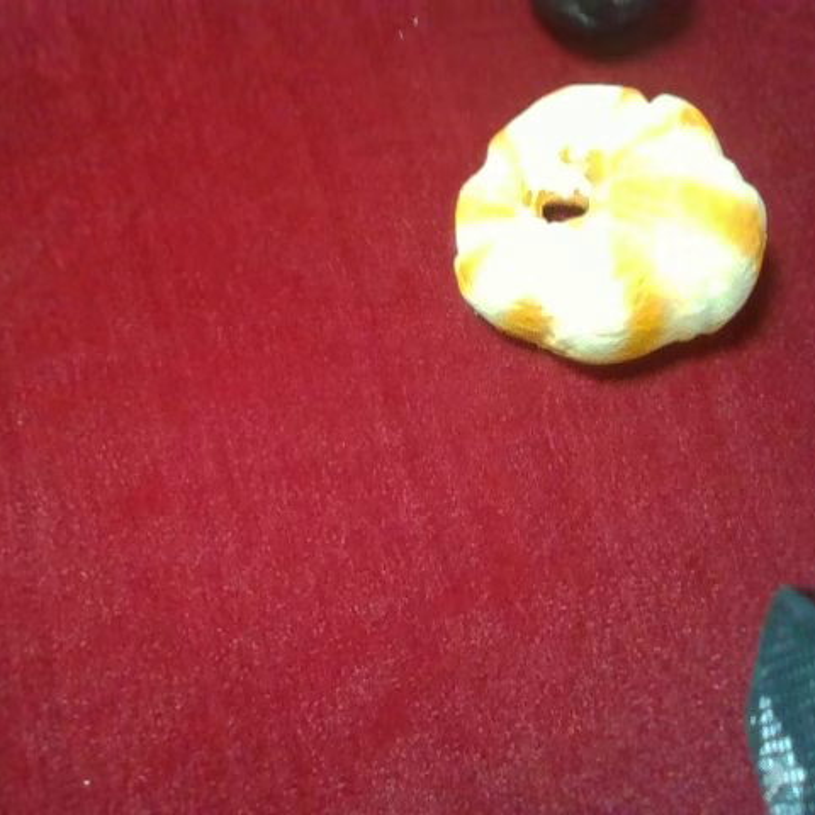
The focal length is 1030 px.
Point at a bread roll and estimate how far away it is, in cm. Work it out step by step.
Location: (608, 223)
Edges: (455, 224), (766, 224)
Apparent span = 766 - 455 = 311 px
Actual span ≈ 10.6 cm
Depth = focal length · actual span / apparent span = 1030 · 10.6 / 311 = 35.1 cm
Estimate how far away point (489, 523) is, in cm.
36.2
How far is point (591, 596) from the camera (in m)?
0.35
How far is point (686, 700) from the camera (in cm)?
34.0
